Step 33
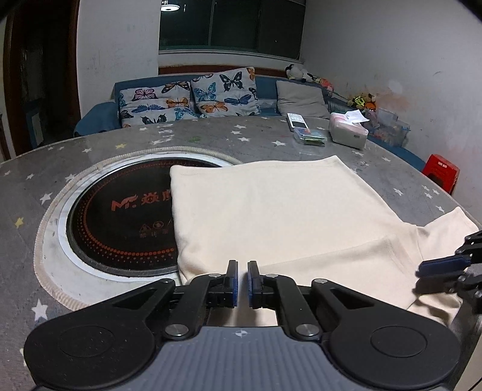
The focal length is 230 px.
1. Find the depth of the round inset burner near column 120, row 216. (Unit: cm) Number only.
22.8
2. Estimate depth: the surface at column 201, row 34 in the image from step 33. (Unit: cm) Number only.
205.8
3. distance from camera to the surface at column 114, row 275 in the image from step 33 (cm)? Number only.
16.7
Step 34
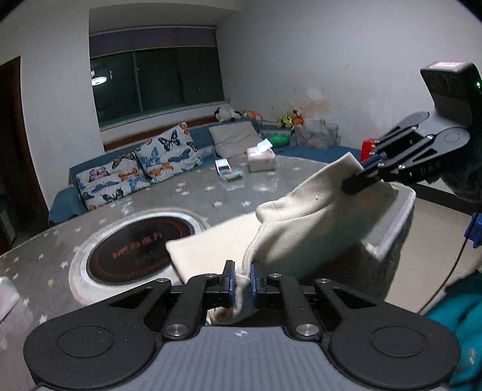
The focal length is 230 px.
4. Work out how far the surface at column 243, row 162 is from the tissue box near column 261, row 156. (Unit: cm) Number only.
15.4
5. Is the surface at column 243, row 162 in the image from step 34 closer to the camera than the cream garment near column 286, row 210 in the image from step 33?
no
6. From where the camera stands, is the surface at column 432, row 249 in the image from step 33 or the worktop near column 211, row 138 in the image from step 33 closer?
surface at column 432, row 249 in the image from step 33
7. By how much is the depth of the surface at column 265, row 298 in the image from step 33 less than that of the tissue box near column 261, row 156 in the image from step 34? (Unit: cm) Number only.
57.9
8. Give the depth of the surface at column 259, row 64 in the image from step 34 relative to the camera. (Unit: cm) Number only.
251.4
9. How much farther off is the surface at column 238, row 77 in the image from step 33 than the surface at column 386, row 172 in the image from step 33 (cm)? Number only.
137.8
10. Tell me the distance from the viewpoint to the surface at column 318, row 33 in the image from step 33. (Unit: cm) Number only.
220.0
